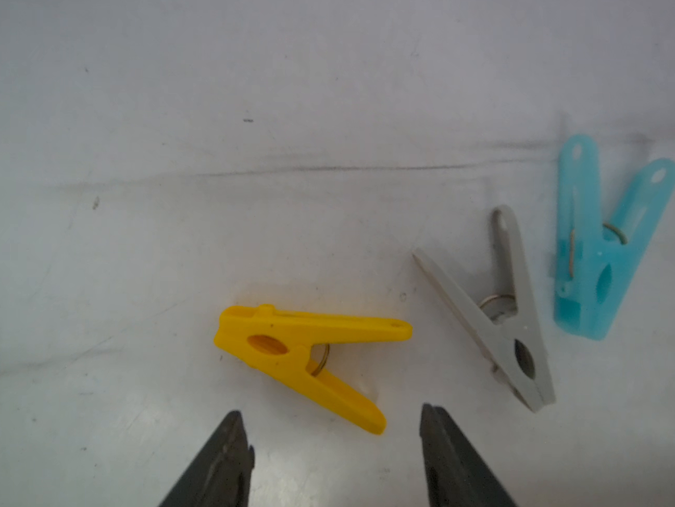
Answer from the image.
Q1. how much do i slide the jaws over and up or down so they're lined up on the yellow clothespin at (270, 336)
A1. 1.5 cm left and 1.6 cm up

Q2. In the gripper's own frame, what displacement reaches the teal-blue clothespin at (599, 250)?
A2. 8.3 cm right, 3.3 cm up and 2.9 cm forward

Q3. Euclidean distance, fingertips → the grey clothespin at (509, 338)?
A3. approximately 6.0 cm

